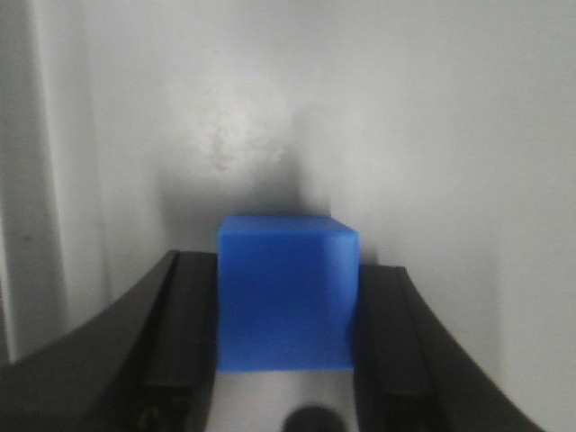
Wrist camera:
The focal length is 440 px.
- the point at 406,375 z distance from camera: 7.8cm
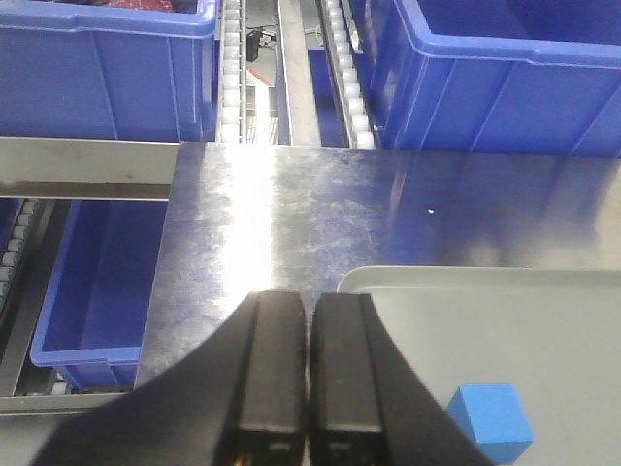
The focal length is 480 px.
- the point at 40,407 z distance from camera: 85.7cm
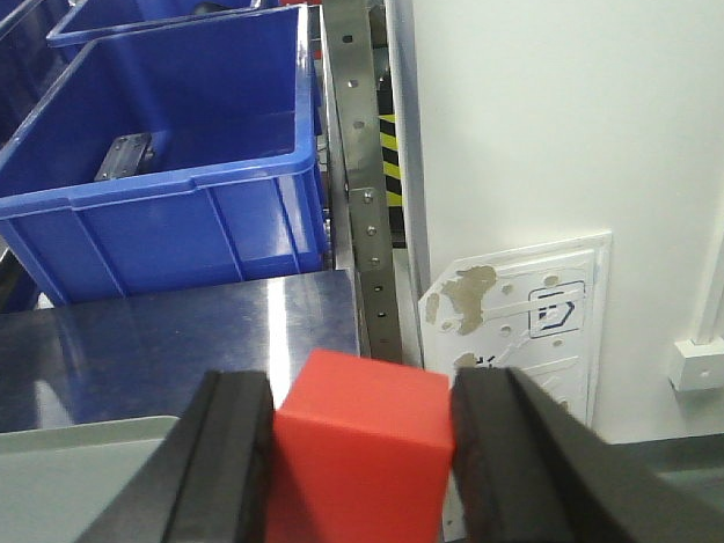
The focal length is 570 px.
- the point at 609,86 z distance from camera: 78.1cm
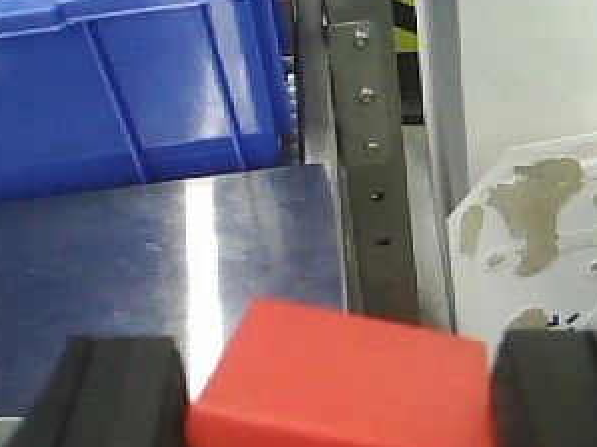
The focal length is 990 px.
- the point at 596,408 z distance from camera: 9.3cm
